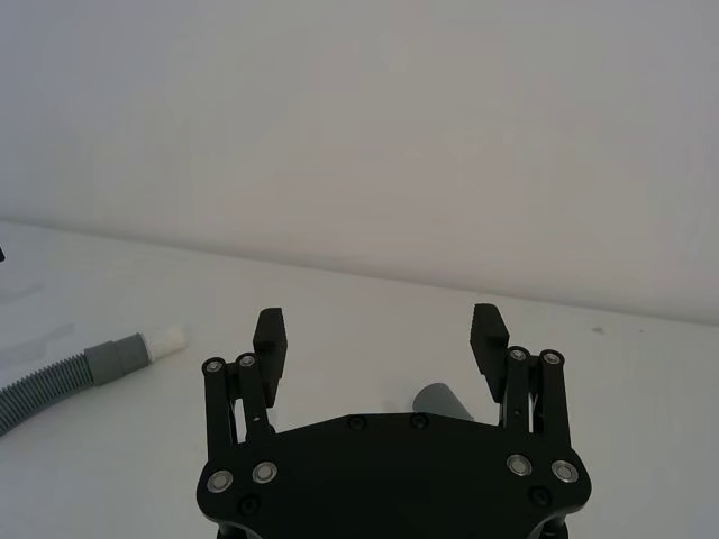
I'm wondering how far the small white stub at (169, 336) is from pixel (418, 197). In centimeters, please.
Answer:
About 25 cm, straight-line.
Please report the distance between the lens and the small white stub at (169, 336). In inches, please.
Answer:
I'd estimate 14 in.
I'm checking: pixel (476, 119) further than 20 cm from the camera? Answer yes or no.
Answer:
Yes.
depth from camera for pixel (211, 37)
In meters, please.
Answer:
0.38 m.
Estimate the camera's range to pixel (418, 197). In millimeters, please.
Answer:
Pixel (418, 197) sits about 403 mm away.
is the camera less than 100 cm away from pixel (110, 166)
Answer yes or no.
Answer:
Yes.
